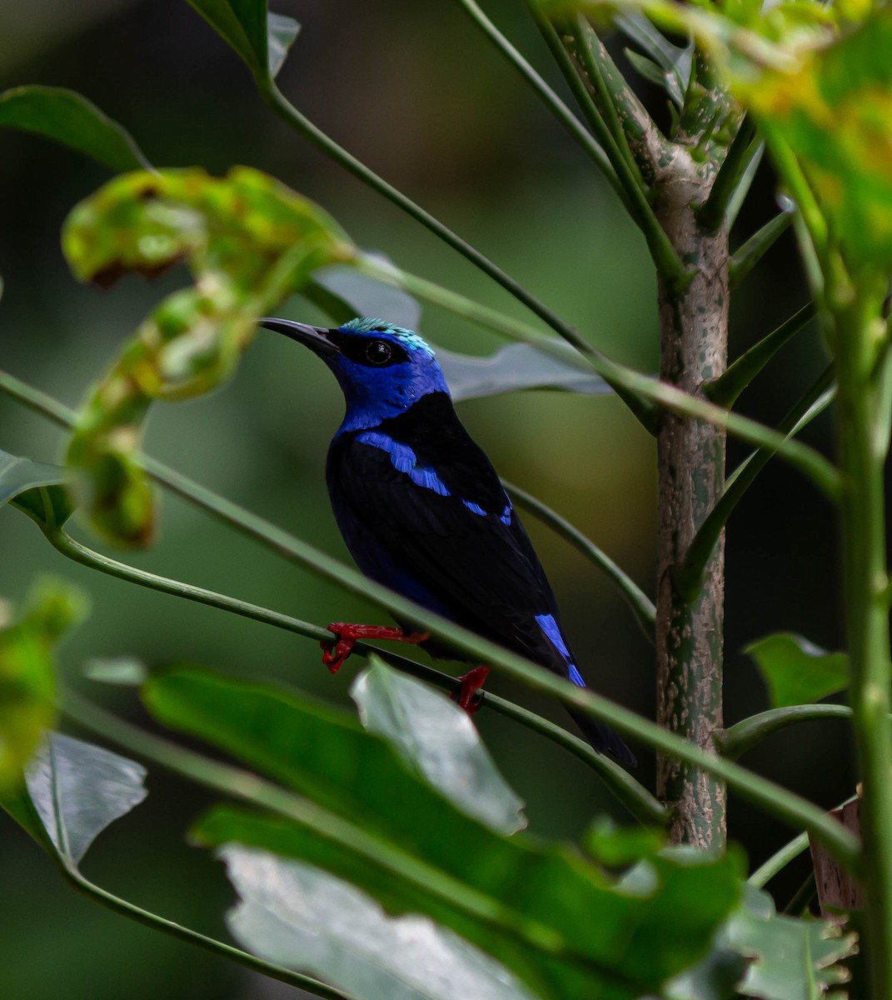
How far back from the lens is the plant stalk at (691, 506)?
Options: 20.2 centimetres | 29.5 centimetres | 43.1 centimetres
43.1 centimetres
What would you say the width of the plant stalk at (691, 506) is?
1.3 centimetres
